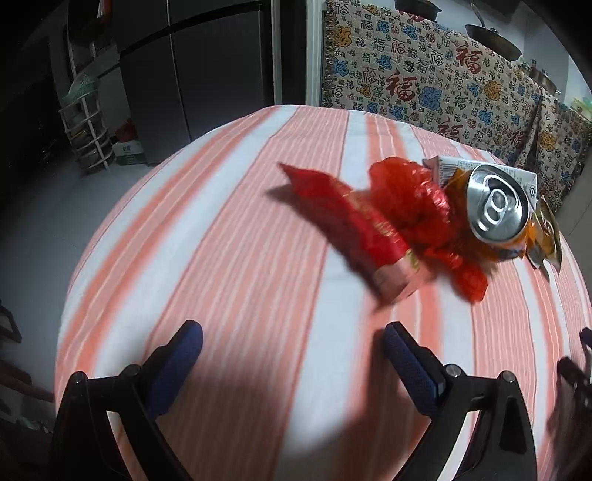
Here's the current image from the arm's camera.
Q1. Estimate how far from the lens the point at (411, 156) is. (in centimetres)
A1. 22.4 centimetres.

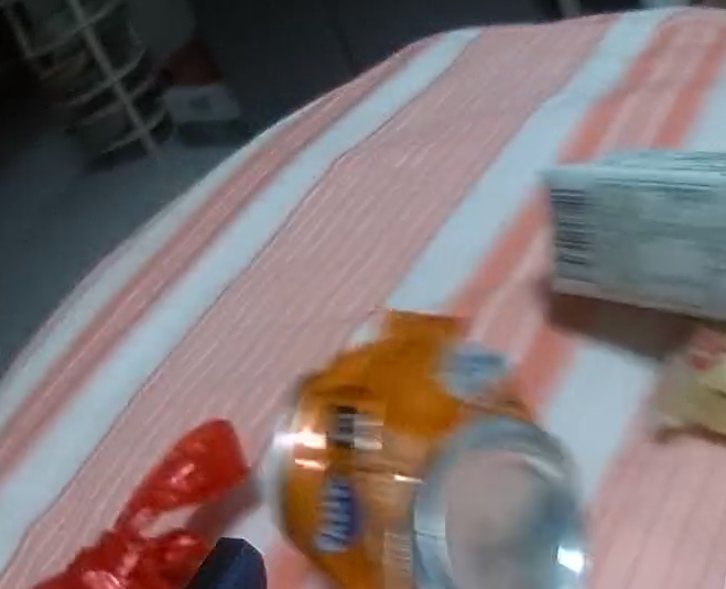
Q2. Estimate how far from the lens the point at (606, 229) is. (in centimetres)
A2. 17.6 centimetres.

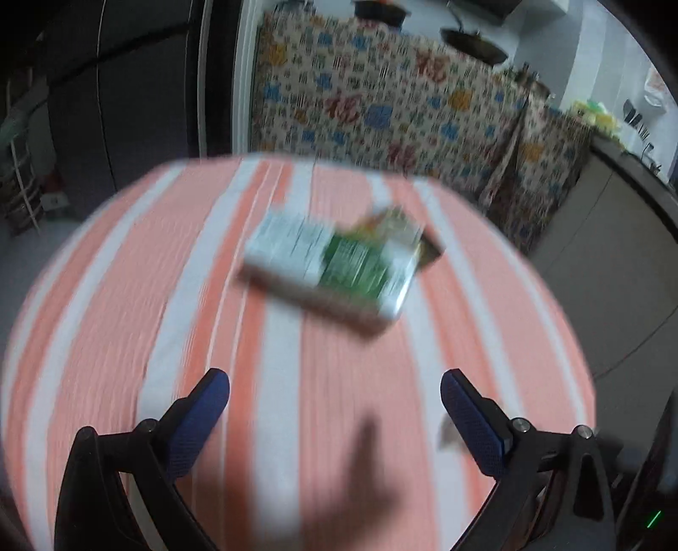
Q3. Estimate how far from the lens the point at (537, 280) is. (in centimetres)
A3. 28.8 centimetres.

